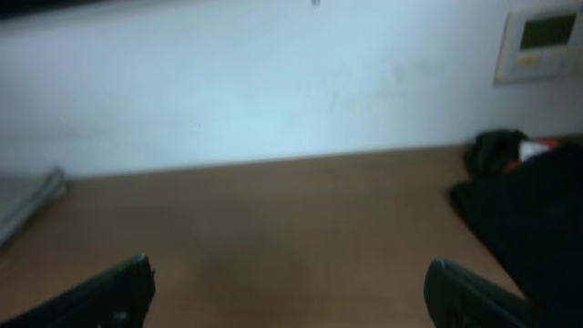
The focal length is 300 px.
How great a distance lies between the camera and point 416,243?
44.9 centimetres

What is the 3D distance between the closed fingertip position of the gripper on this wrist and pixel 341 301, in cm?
33.5

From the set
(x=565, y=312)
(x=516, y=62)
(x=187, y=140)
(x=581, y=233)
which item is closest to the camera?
(x=565, y=312)

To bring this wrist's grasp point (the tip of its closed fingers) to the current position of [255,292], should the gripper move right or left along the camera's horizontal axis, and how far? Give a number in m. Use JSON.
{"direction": "left", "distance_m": 0.047}

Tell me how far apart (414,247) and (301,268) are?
17.3 centimetres

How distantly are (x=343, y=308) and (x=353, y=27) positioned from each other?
49.5 centimetres

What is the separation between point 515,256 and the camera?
1.279ft

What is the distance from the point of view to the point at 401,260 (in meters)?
0.428

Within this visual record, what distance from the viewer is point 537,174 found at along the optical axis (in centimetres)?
46.7

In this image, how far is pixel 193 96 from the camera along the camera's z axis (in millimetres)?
672

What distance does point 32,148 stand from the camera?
0.784 m

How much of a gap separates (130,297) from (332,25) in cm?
59.5

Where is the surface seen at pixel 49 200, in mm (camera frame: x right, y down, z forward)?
(-587, 93, 717)

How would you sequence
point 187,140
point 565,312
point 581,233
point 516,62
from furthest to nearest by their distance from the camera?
1. point 187,140
2. point 516,62
3. point 581,233
4. point 565,312

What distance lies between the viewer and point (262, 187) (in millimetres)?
636

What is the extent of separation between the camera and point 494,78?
1.966 ft

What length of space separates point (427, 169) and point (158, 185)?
604 millimetres

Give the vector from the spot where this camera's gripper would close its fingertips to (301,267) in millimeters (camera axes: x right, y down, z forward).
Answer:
(20, 122, 349)

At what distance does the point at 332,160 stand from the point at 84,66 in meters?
0.597

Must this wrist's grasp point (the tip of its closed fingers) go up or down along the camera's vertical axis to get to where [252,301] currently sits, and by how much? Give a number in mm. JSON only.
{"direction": "down", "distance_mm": 156}

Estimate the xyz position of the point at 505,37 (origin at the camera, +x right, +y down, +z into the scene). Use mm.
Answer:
(411, -238, 556)

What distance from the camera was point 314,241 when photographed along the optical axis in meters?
0.483

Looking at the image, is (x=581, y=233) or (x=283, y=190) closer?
(x=581, y=233)

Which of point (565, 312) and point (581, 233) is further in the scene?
point (581, 233)

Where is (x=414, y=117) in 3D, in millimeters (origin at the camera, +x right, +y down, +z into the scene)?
(279, -102, 656)

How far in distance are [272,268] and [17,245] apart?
0.539 m
